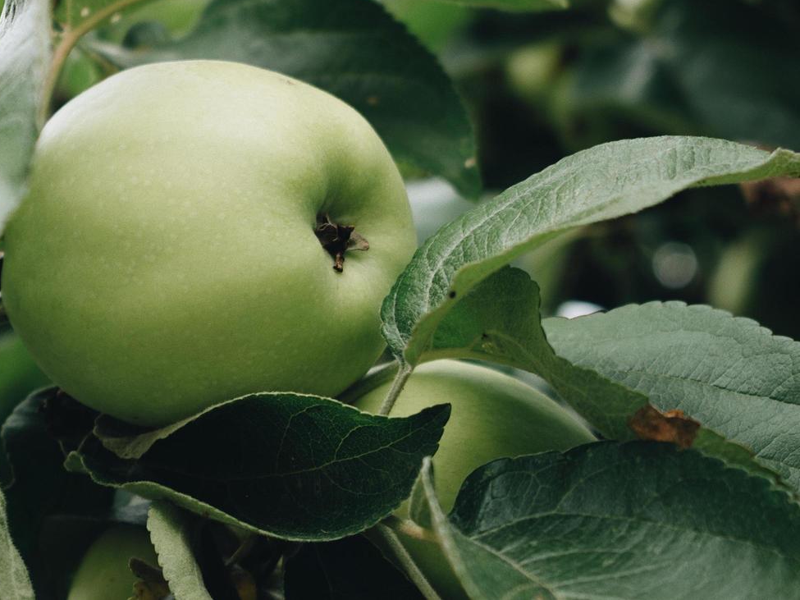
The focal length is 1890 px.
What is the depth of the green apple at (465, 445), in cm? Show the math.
Opposite edges: (571, 411), (430, 584)
Physical size ≈ 3.6 cm
Size in pixels = sqrt((571 - 430)^2 + (584 - 411)^2) = 223 px
Distance = focal length * physical size / size in pixels = 1890 * 3.6 / 223 = 30.5 cm
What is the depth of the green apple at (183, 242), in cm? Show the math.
Opposite edges: (3, 242), (417, 242)
Physical size ≈ 6.4 cm
Size in pixels = 417 - 3 = 414 px
Distance = focal length * physical size / size in pixels = 1890 * 6.4 / 414 = 29.2 cm
